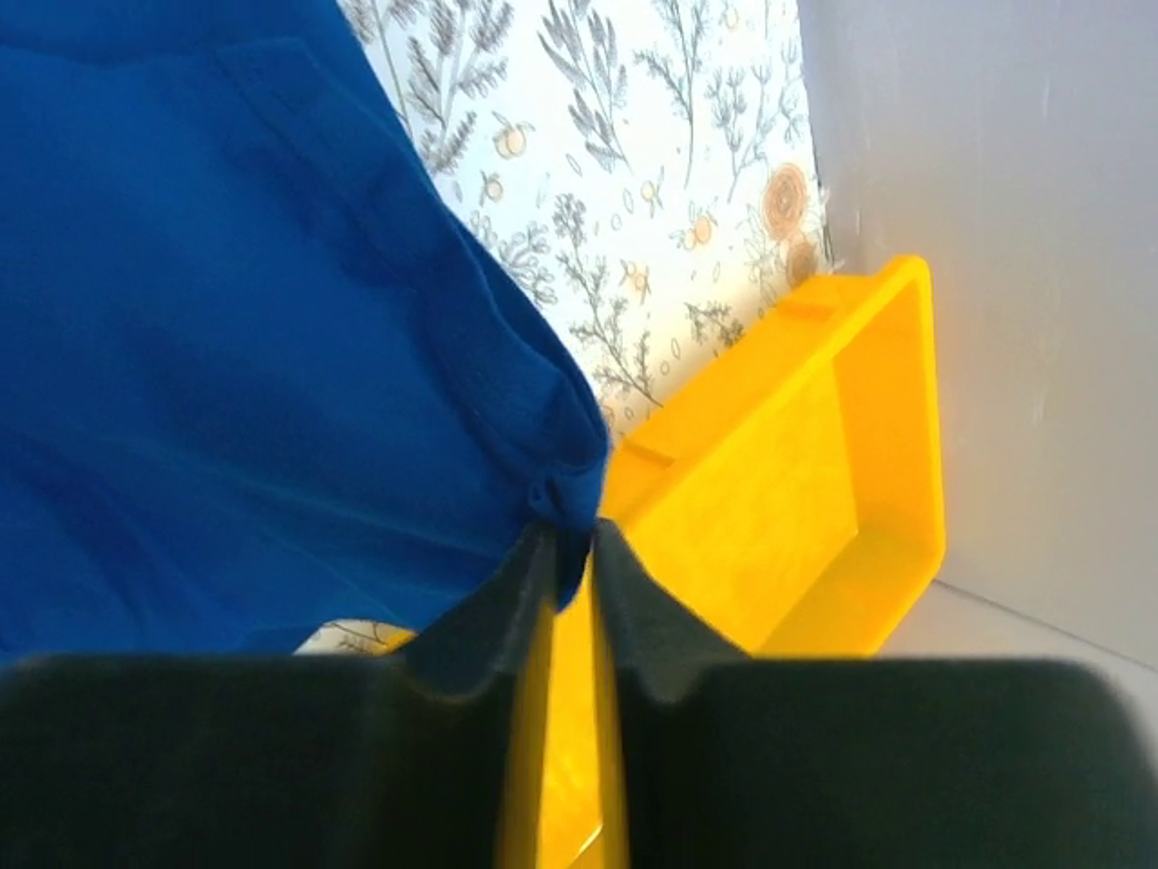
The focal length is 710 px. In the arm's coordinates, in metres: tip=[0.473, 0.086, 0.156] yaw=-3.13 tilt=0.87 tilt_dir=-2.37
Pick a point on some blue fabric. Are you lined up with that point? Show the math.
Blue fabric: pixel (292, 415)
Going straight down, the gripper lands at: (573, 534)
Error right in the picture ≈ -0.025 m
Error up in the picture ≈ 0.010 m
Picture right, in the arm's axes = (cos(yaw), sin(yaw)) = (cos(-3.13), sin(-3.13)) = (-1.000, -0.012)
Picture up, in the arm's axes = (-sin(yaw), cos(yaw)) = (0.012, -1.000)
Move = error right * picture right + error up * picture up = -0.025 * (-1.000, -0.012) + 0.010 * (0.012, -1.000) = (0.025, -0.010) m
New position = tip + move = (0.473, 0.086) + (0.025, -0.010) = (0.498, 0.076) m
Length of the move = sqrt(0.025^2 + (-0.010)^2) = 0.027 m
Lined up (within 0.02 m)? 0.027 >= 0.02, so no
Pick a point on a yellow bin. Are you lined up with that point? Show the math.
Yellow bin: pixel (773, 496)
Going straight down, the gripper lands at: (573, 534)
Error right in the picture ≈ 0.275 m
Error up in the picture ≈ -0.107 m (as if seen from straight overhead; perspective puts the point's pixel above the landing spot)
Picture right, in the arm's axes = (cos(yaw), sin(yaw)) = (cos(-3.13), sin(-3.13)) = (-1.000, -0.012)
Picture up, in the arm's axes = (-sin(yaw), cos(yaw)) = (0.012, -1.000)
Move = error right * picture right + error up * picture up = 0.275 * (-1.000, -0.012) + (-0.107) * (0.012, -1.000) = (-0.276, 0.104) m
New position = tip + move = (0.473, 0.086) + (-0.276, 0.104) = (0.197, 0.190) m
Length of the move = sqrt((-0.276)^2 + 0.104^2) = 0.295 m
Lined up (within 0.02 m)? 0.295 >= 0.02, so no
